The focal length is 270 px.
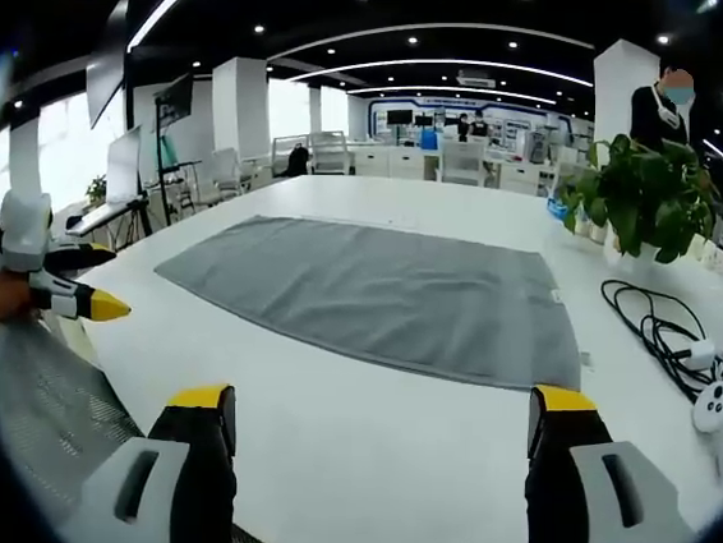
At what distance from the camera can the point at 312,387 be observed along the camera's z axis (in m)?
0.23

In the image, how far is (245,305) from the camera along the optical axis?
0.34m

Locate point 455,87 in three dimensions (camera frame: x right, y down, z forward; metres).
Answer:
(2.329, -4.702, 5.413)

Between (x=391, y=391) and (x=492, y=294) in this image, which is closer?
(x=391, y=391)

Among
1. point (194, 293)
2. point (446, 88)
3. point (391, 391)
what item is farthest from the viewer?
point (446, 88)

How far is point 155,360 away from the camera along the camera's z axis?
0.24m

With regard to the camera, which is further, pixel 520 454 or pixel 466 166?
pixel 466 166

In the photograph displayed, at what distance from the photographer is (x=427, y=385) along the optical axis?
8.79 inches

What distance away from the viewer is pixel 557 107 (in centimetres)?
460.6

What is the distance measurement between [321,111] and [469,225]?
6880 mm

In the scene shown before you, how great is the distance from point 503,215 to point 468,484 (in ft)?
2.27

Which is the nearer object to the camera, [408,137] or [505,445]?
[505,445]

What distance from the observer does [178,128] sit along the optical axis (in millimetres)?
3489

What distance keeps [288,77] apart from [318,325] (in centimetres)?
669.4

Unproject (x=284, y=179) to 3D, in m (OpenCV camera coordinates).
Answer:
(-0.846, -0.996, 2.739)

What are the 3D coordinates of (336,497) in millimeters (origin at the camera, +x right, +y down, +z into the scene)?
(-20, 155, 137)

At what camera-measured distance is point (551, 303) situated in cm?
30.9

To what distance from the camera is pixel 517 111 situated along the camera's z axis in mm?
5117

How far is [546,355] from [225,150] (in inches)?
153.77

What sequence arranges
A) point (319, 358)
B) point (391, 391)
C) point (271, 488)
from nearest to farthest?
point (271, 488), point (391, 391), point (319, 358)

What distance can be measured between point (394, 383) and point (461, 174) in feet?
8.72

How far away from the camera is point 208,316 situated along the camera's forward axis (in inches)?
12.59

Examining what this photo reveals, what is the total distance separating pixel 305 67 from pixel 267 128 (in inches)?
80.15
